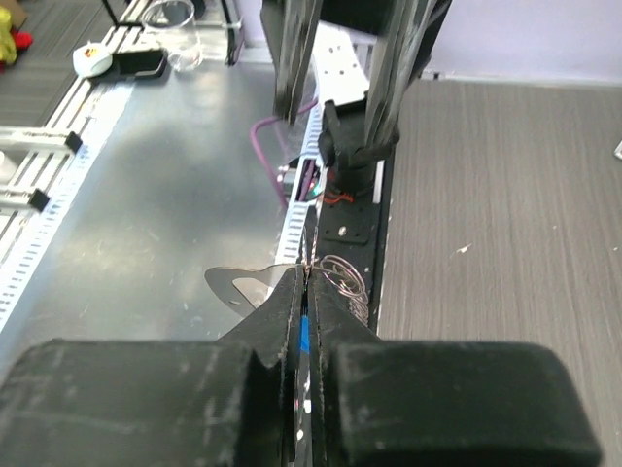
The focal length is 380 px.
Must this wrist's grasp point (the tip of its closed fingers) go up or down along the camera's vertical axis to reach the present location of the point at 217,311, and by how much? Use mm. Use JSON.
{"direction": "down", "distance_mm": 80}

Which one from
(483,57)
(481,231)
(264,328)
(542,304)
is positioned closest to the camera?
(264,328)

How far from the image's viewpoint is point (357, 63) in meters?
0.434

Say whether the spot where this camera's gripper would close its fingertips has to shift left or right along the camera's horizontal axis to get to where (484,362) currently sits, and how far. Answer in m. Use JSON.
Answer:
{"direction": "right", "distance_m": 0.018}

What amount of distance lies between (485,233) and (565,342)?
15.4 cm

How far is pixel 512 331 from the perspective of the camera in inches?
17.10

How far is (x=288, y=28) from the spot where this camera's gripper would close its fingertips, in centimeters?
10.1

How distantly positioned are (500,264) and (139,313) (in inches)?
18.01

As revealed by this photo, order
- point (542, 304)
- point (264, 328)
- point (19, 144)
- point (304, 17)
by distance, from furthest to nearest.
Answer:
point (19, 144), point (542, 304), point (304, 17), point (264, 328)

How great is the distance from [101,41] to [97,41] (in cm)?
1.8

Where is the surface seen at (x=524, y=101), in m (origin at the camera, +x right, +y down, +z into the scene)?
(0.340, -0.211, 0.605)

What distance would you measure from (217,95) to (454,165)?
0.411 metres

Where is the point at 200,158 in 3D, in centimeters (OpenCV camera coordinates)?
(-17.4, -11.7, 59.2)

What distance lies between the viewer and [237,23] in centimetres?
66.6

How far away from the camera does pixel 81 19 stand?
2.188 m

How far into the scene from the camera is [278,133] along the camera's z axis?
609 millimetres

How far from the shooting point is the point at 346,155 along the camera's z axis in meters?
0.419

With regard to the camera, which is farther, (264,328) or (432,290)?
(432,290)

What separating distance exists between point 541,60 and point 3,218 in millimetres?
921

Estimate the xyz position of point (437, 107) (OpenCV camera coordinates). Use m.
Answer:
(0.203, -0.203, 0.612)

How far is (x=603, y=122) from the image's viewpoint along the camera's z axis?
57.3 centimetres

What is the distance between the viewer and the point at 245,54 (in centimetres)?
70.2

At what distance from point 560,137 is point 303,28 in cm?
56.9

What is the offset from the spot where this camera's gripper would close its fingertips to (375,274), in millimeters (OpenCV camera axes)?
(83, 35, 335)

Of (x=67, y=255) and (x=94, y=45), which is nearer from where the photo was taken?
(x=67, y=255)

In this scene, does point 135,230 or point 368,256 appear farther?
point 135,230

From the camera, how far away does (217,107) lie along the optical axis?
643 millimetres
